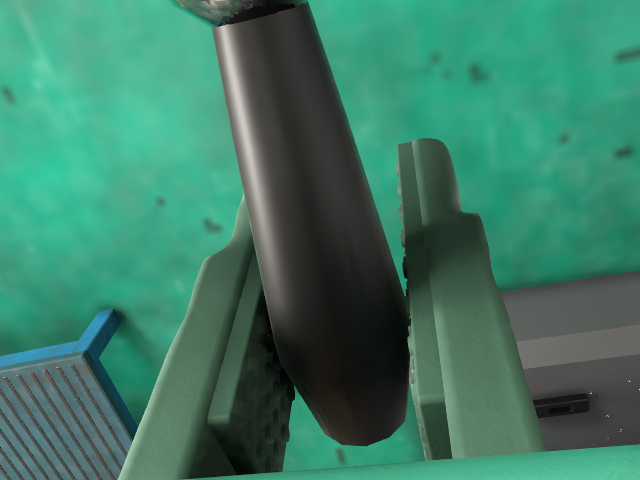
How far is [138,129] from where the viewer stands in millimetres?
1038

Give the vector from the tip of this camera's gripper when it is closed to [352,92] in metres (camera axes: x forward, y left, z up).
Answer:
(0.836, -0.048, 0.238)

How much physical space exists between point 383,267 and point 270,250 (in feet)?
0.054

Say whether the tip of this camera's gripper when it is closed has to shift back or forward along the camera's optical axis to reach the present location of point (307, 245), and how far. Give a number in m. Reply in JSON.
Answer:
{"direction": "back", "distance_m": 0.070}

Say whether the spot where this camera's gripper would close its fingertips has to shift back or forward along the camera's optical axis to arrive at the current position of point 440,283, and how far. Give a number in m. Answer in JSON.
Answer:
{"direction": "back", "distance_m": 0.062}

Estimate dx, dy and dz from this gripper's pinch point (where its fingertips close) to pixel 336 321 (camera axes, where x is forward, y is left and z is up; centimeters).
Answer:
(-6.6, 0.7, -3.1)

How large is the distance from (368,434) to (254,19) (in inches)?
2.55

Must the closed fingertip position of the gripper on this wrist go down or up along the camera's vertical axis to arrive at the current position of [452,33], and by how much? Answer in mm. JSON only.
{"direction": "up", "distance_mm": 320}

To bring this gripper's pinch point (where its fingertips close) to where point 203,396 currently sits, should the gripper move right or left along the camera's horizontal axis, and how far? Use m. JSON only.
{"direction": "left", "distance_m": 0.025}

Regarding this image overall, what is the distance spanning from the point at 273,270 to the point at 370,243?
0.014 meters

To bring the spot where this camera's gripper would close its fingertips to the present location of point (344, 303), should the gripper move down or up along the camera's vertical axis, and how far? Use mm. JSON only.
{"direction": "down", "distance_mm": 28}

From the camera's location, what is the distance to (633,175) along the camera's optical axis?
101.8 centimetres

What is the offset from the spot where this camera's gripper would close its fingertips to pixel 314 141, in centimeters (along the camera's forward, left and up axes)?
(-7.4, 1.0, -0.7)

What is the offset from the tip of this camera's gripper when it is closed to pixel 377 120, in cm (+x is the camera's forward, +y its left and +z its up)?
(85.7, -9.3, 19.3)

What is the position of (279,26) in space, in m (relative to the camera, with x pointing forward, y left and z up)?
(0.066, 0.005, 0.025)

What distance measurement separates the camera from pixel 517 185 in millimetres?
1042

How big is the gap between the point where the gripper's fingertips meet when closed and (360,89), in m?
0.870

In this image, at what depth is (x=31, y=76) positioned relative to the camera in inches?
39.54

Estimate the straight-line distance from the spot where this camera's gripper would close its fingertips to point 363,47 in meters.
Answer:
0.858

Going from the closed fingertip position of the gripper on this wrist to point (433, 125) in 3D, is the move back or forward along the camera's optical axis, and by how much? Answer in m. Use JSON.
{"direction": "forward", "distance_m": 0.854}
